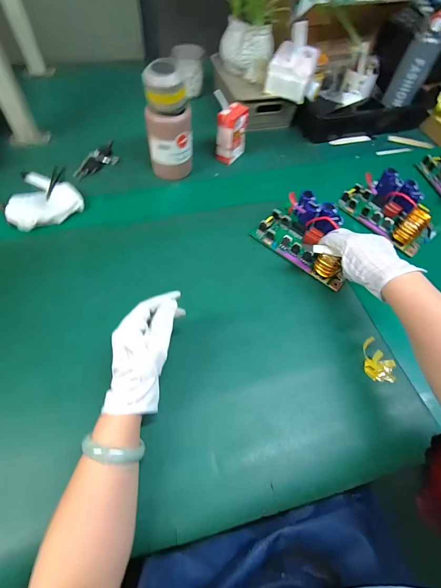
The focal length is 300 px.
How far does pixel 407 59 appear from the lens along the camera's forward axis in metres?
0.744

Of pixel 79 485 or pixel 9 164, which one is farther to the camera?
pixel 9 164

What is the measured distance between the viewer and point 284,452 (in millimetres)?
391

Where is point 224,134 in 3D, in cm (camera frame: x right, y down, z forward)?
(0.9, -34.7, 65.4)

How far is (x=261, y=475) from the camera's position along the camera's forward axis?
377 mm

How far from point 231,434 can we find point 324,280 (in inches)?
12.04

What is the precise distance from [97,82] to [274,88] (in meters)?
0.660

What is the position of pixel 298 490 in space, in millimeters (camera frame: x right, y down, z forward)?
(97, 244, 372)

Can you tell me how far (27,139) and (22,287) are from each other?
382mm

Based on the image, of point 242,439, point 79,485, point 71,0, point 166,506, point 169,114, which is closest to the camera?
point 79,485

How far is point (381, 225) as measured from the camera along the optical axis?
61.1cm

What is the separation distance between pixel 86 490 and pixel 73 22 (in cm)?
126.4

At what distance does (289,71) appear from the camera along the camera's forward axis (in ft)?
2.158

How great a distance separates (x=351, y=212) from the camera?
0.634 metres

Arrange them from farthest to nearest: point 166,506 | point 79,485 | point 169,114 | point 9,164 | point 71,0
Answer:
point 71,0 → point 9,164 → point 169,114 → point 166,506 → point 79,485

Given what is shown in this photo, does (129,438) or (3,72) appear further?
(3,72)

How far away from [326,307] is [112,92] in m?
1.026

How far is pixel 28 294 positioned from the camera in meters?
0.543

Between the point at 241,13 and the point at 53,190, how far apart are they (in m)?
0.602

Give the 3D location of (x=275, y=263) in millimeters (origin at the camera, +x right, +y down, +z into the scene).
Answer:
(106, -58, 578)

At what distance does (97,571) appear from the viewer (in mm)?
301

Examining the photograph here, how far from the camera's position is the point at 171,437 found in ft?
1.300

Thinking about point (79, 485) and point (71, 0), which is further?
point (71, 0)
